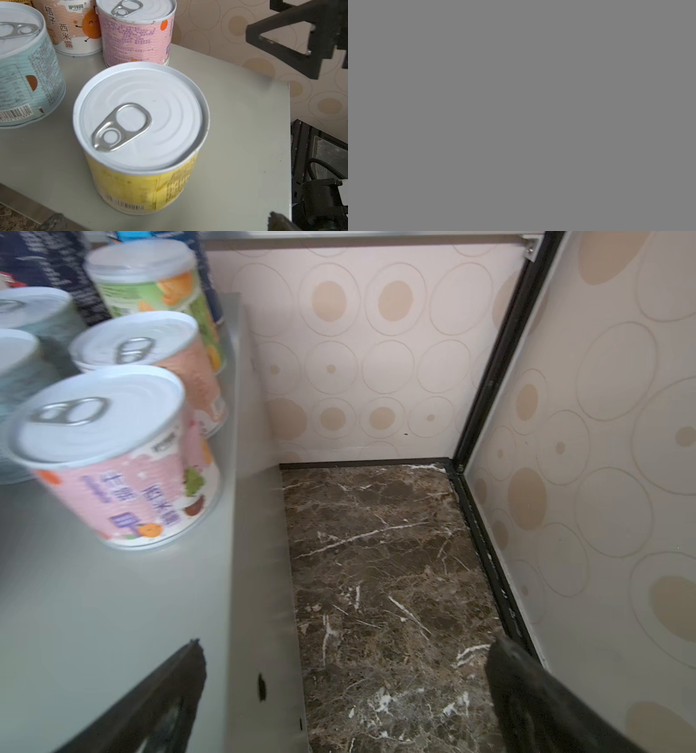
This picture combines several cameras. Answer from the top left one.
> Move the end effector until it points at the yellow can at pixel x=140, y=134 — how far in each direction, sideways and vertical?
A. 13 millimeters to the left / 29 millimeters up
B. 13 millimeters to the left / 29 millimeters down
A
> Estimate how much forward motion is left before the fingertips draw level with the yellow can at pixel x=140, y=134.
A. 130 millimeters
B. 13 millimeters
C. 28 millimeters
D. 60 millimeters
C
